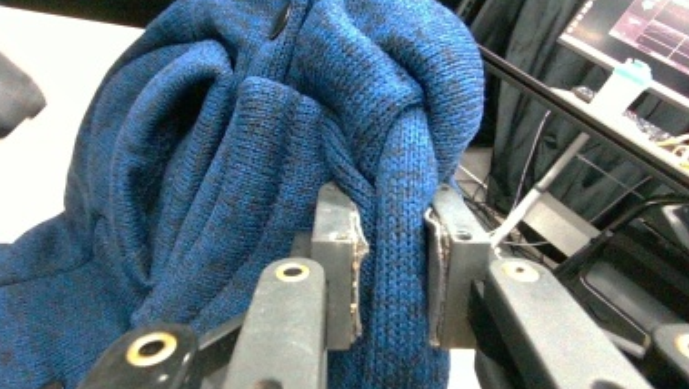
(1) Figure out whether point x=599, y=239 or the sweater @ x=237, y=151 is nearer the camera.
Solution: sweater @ x=237, y=151
(2) Figure out whether the dark button @ x=280, y=22 or the monitor @ x=682, y=15 is nearer the camera.
Solution: dark button
(3) Figure out whether point x=504, y=269 or point x=499, y=39 is nearer the camera.
Solution: point x=504, y=269
(4) Figure out whether point x=11, y=246 or point x=320, y=80 is nearer the camera.
Solution: point x=320, y=80
